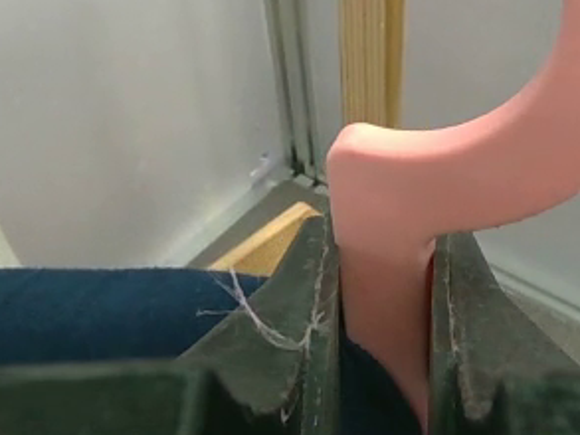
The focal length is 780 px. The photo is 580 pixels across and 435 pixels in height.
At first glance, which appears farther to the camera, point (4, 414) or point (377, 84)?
point (377, 84)

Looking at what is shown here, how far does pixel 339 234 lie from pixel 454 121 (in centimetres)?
65.1

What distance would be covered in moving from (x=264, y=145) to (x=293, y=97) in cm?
6.7

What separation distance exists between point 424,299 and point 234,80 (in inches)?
27.59

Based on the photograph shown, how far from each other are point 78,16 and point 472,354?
596 mm

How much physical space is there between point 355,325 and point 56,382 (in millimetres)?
100

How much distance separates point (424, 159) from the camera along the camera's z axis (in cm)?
10.7

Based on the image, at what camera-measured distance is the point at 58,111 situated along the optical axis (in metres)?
0.65

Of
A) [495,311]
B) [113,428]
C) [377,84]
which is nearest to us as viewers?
[113,428]

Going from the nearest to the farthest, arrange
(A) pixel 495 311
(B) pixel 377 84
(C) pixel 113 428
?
(C) pixel 113 428 → (A) pixel 495 311 → (B) pixel 377 84

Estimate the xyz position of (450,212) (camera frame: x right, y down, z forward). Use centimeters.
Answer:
(2.3, -0.1, 11.1)

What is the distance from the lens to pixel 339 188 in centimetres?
11.7

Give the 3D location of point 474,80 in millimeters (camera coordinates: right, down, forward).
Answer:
(171, -128, 699)

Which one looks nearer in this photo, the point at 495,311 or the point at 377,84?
the point at 495,311

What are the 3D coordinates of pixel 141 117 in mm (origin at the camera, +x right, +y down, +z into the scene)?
(-133, -92, 725)

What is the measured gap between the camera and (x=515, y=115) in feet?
0.32

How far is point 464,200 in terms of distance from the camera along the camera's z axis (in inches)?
4.28

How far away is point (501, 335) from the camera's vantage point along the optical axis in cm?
8.9

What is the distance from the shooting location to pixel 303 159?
3.037 ft

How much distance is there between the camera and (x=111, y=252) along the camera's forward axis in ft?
2.55

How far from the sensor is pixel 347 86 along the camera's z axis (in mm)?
550
